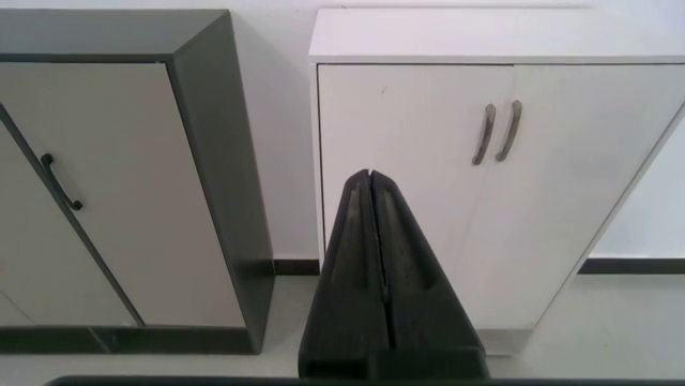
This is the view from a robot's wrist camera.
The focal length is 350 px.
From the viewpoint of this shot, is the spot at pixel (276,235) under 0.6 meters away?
No.

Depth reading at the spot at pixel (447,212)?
0.548 meters.

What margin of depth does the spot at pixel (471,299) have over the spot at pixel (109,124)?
0.234 meters.

